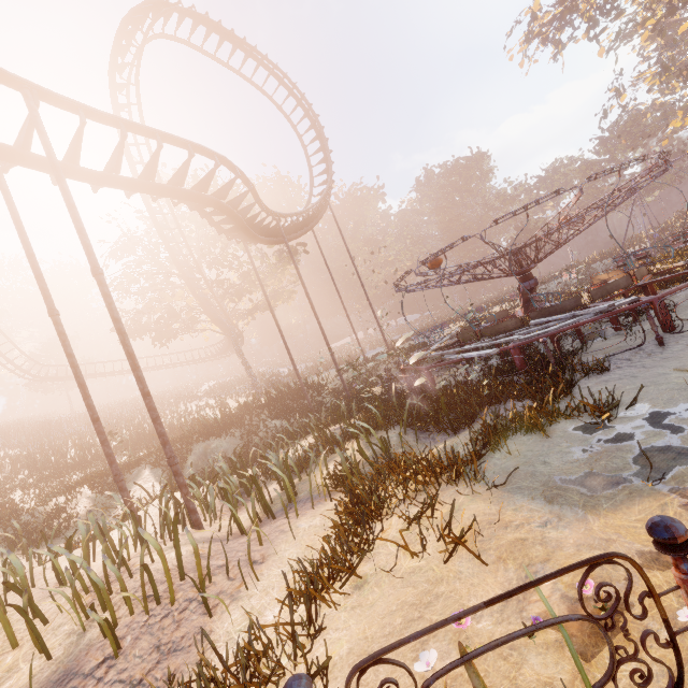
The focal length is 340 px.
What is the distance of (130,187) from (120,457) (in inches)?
659

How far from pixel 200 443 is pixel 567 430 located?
46.9 feet

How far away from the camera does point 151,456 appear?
1527cm

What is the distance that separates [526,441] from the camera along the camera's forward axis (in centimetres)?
547

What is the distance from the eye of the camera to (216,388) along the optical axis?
39344 mm

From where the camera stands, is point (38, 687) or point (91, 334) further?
point (91, 334)

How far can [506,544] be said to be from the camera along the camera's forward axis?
347 cm

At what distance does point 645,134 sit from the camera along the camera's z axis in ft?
156

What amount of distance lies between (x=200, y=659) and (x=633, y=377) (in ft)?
25.3

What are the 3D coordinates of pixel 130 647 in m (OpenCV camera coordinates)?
(-2.54, 3.61, 4.09)

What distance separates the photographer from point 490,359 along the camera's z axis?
12070mm

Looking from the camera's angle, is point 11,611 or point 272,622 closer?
point 272,622

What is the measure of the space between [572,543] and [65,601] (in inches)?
280

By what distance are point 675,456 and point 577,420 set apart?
168 cm

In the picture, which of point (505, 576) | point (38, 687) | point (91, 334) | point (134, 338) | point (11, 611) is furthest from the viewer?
point (91, 334)

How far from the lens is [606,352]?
31.4ft

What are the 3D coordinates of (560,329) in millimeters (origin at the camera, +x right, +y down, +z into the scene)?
(5485, -367, 8711)

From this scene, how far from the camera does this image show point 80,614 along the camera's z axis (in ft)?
15.8

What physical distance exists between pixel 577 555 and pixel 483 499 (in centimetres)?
141

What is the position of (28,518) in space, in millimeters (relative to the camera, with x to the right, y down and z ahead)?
(-11085, 6137, 12086)

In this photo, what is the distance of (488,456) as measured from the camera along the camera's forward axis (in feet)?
17.9

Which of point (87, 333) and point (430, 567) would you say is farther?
point (87, 333)

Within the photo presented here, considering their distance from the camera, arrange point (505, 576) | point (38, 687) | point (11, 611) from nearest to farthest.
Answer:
1. point (505, 576)
2. point (38, 687)
3. point (11, 611)
